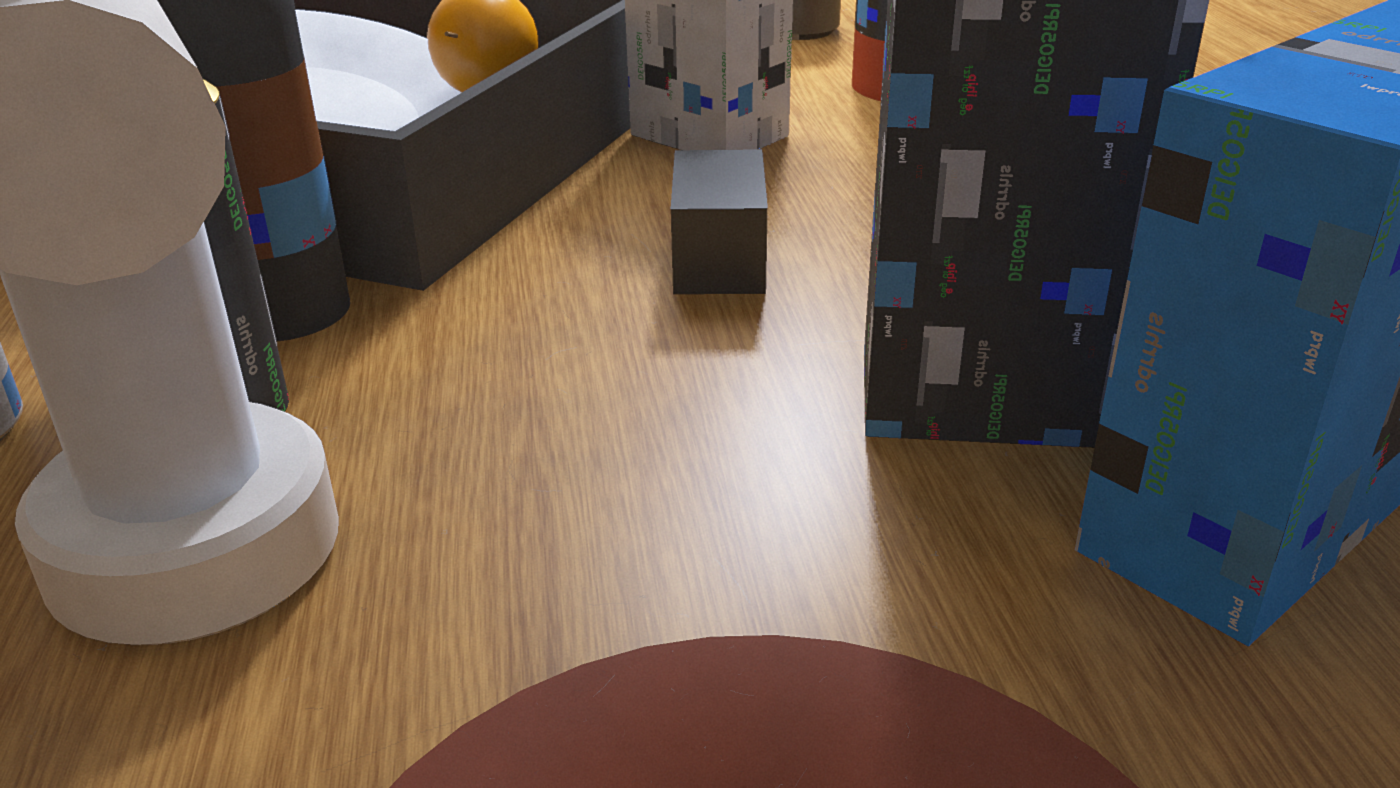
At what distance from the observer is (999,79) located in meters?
0.38

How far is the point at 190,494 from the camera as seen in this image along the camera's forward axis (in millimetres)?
366

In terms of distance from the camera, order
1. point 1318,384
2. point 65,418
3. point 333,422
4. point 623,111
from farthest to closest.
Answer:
point 623,111
point 333,422
point 65,418
point 1318,384

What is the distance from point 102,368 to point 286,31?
200 mm

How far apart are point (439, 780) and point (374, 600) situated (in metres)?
0.09

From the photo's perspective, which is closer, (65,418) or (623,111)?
(65,418)

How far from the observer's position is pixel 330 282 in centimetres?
53.7

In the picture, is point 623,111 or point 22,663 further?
point 623,111

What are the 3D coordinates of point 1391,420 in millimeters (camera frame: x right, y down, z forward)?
(212, 8, 368)

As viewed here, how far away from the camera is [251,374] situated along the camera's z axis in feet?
1.47

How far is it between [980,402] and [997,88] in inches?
4.69

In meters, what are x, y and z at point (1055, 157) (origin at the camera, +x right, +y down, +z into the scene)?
(0.117, -0.078, 0.395)

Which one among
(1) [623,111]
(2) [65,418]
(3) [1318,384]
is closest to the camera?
(3) [1318,384]

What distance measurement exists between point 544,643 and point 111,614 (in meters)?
0.13

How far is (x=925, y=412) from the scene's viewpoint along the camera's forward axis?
0.45 meters

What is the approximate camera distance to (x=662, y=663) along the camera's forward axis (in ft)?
1.12

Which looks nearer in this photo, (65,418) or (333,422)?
(65,418)

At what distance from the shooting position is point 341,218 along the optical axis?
0.57 metres

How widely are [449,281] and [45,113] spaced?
0.966ft

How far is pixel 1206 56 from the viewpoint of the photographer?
2.874 feet

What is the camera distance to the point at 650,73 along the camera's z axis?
717 mm

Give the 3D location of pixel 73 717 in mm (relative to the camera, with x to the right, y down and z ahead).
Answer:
(-180, 93, 345)

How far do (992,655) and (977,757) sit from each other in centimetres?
5.2
